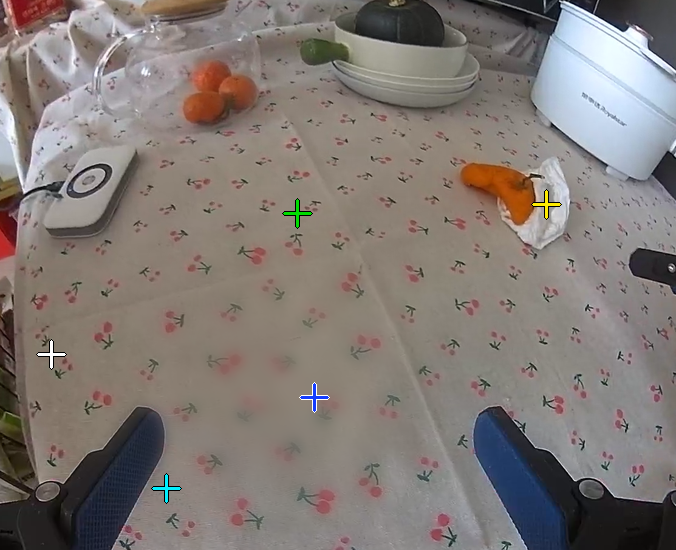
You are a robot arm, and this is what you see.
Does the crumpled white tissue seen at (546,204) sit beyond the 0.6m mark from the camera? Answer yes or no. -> No.
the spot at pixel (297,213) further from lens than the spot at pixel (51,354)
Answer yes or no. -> Yes.
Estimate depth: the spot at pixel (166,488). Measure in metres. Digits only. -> 0.144
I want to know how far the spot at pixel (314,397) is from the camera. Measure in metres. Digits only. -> 0.184
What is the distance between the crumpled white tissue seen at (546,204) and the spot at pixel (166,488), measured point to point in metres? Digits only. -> 0.312
